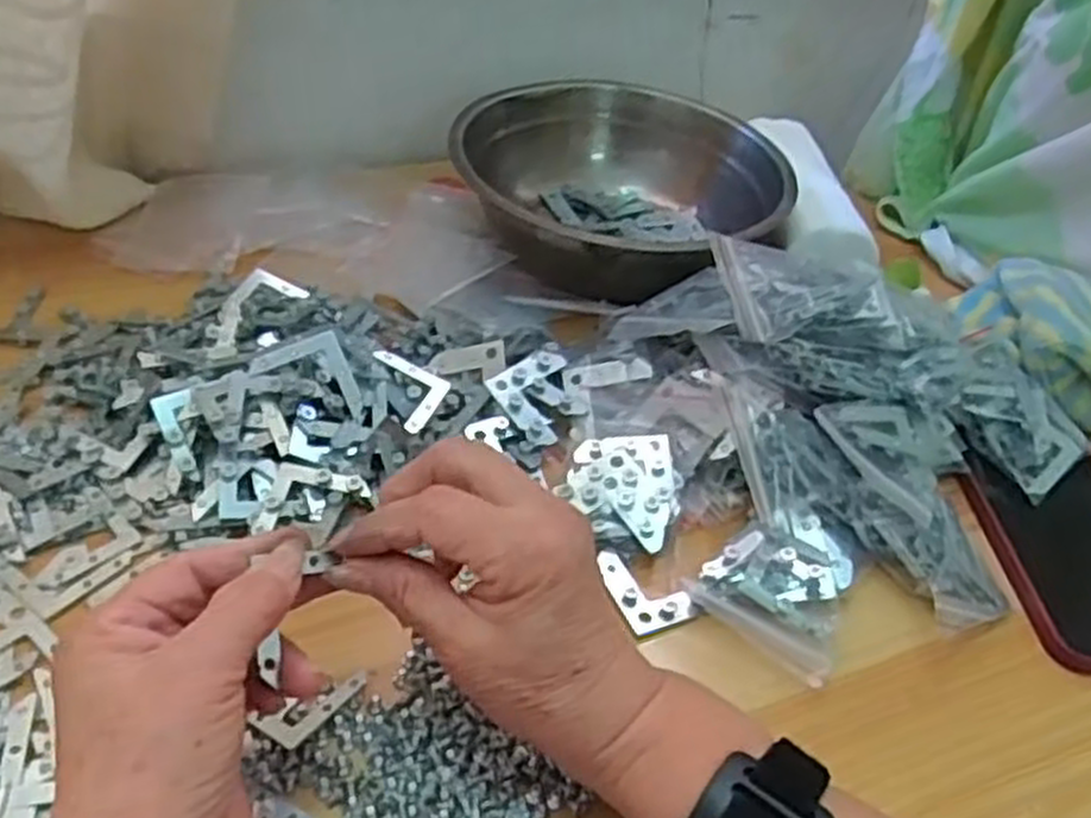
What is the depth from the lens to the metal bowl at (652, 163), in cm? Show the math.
Edges: (448, 145), (795, 204)
True span across the view ≈ 22.2 cm
Span in pixels = √((795 - 448)² + (204 - 145)²) = 352 px
Focal length ≈ 930 px
Depth = focal length × true span / span in pixels = 930 × 22.2 / 352 = 58.7 cm
